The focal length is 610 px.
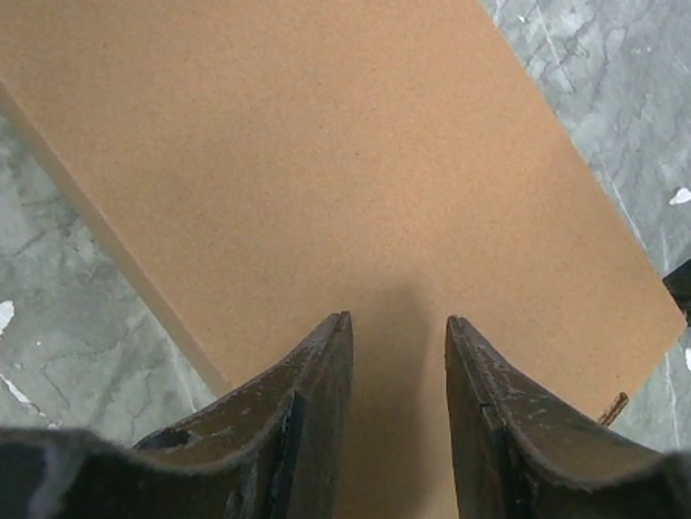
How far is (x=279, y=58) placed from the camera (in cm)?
16.2

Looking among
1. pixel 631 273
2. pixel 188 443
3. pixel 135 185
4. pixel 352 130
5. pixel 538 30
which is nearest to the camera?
pixel 188 443

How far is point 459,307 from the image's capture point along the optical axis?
6.48 inches

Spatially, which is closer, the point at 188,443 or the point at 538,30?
the point at 188,443

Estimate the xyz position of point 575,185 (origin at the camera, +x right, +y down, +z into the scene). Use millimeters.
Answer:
(74, -24, 189)

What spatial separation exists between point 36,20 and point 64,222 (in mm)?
49

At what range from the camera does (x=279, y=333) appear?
0.484 ft

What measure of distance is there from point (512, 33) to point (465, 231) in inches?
4.28

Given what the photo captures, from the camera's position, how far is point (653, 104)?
25.8cm

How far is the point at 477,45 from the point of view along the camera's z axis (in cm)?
18.5

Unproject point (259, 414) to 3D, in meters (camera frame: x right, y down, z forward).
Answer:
(-0.012, 0.021, 0.085)

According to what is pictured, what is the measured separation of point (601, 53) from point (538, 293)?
0.451ft

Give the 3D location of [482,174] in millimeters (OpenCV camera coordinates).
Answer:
(41, -25, 177)

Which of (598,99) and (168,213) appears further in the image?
(598,99)

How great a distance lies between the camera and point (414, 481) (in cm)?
15.1

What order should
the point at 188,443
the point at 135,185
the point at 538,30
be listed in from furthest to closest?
the point at 538,30
the point at 135,185
the point at 188,443

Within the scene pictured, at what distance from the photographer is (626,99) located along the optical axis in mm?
253

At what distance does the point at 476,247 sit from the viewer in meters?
0.171

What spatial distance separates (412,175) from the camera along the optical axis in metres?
0.169

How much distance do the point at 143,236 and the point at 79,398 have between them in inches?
1.85

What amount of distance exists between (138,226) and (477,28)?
0.118 metres

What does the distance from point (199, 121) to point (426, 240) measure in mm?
66
